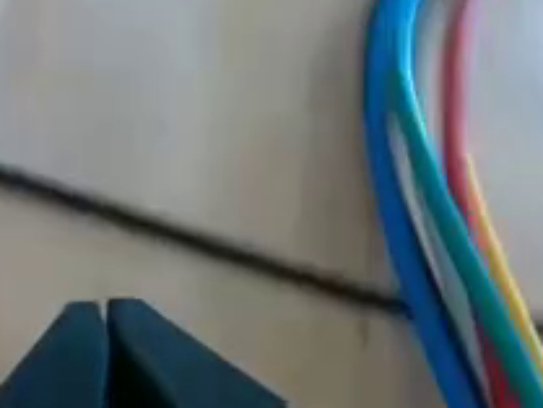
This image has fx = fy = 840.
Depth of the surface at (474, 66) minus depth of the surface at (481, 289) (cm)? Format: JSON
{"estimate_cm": 5.7}
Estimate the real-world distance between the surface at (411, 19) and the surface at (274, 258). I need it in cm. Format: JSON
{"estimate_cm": 8.5}
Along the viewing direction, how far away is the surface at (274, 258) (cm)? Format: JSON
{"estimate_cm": 17.8}
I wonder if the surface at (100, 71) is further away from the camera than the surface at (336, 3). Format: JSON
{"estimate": false}
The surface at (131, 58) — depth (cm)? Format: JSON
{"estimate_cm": 20.1}
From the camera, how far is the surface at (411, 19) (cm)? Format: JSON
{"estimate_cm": 22.9}
